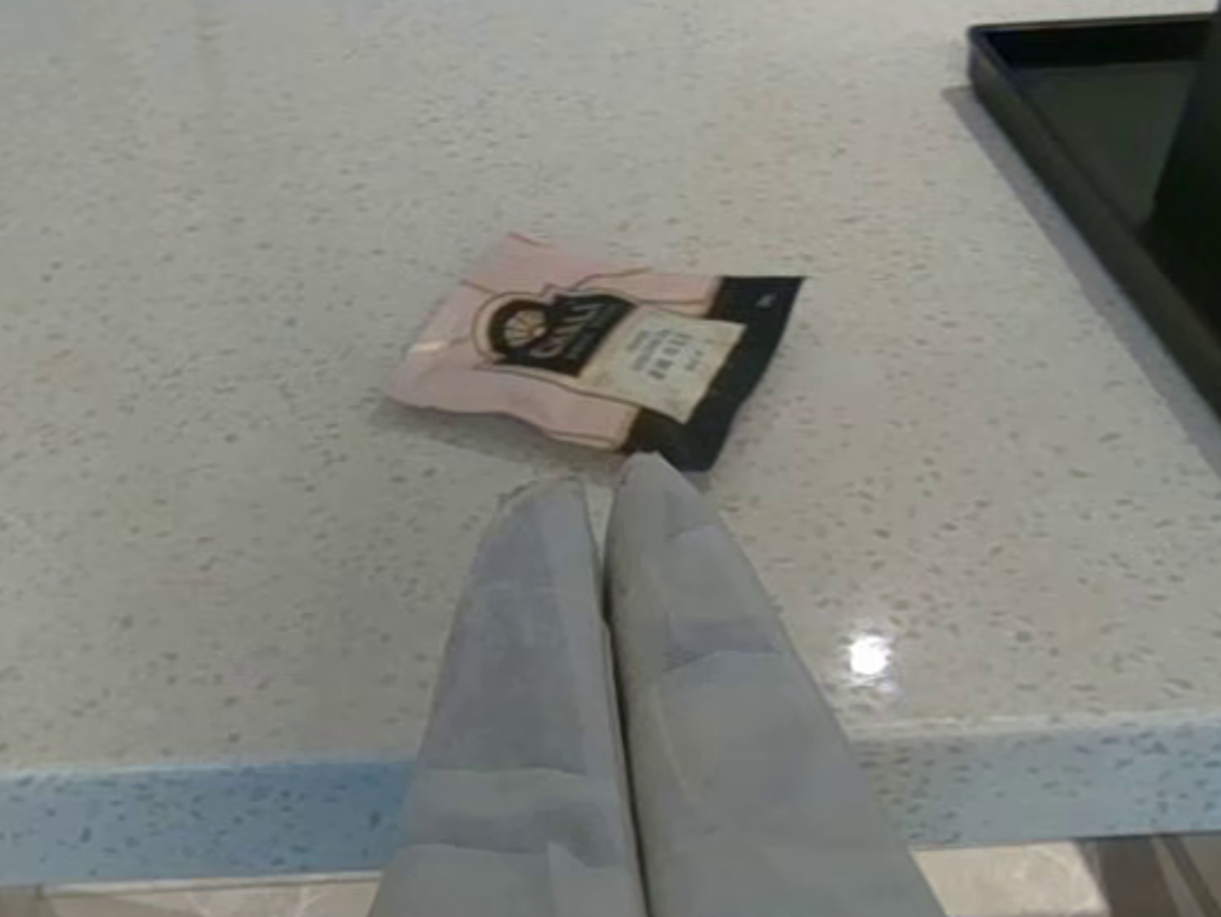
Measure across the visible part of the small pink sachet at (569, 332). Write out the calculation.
True size ≈ 8.9 cm
Opposite edges: (439, 302), (758, 378)
Apparent size = √((758 - 439)² + (378 - 302)²) = 328 px
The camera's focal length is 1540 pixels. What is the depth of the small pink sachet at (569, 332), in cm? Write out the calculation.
Distance from the camera = focal length · true size / apparent size = 1540 · 8.9 / 328 = 41.8 cm
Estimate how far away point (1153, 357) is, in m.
0.409
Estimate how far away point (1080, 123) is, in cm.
49.6
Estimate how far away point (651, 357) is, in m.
0.399
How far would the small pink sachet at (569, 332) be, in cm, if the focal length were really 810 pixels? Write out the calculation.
Distance from the camera = focal length · true size / apparent size = 810 · 8.9 / 328 = 22.0 cm
